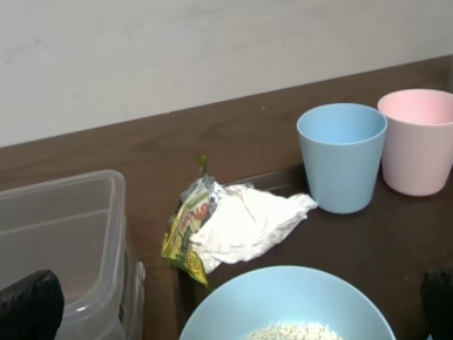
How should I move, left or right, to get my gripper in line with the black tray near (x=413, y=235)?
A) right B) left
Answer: A)
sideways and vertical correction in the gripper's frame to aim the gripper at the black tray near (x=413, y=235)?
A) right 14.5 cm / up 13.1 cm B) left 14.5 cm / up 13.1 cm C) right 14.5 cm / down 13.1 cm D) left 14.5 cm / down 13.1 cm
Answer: C)
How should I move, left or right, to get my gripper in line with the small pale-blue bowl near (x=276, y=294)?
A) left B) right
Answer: B)
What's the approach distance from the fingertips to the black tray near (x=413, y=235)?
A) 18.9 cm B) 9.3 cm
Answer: A)
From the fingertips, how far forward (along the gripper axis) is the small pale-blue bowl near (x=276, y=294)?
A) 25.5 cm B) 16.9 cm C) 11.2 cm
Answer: C)
